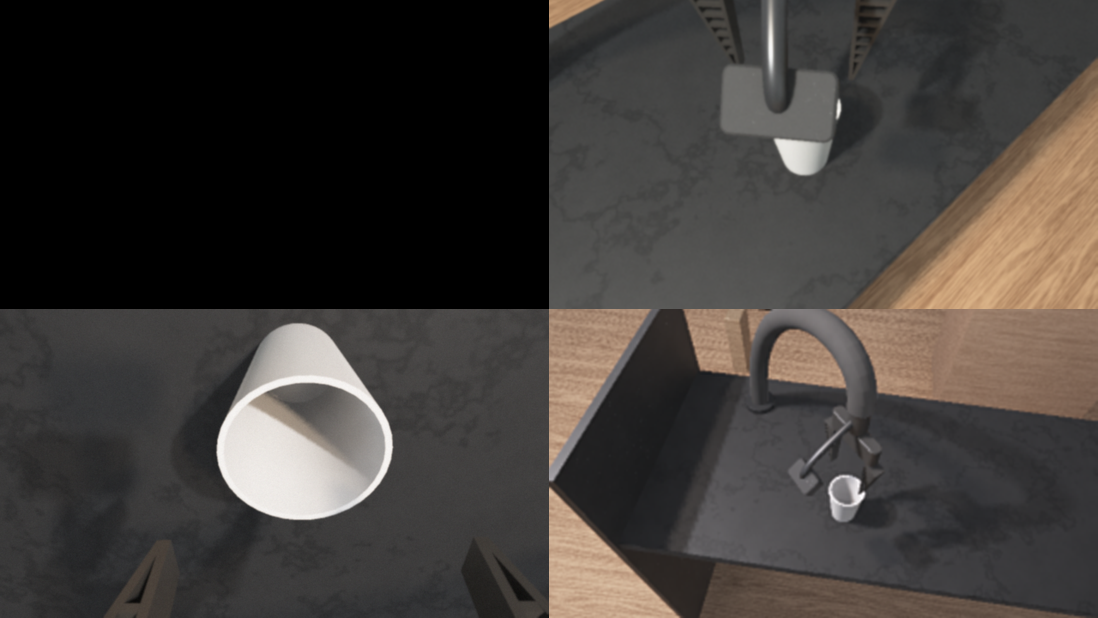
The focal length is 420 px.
viewer distance to the cup located at column 303, row 429 ... 27.6 cm.
point column 10, row 570 depth value ... 41.9 cm.
depth at point column 371, row 521 ... 37.3 cm.
measured depth of point column 325, row 542 ... 38.9 cm.
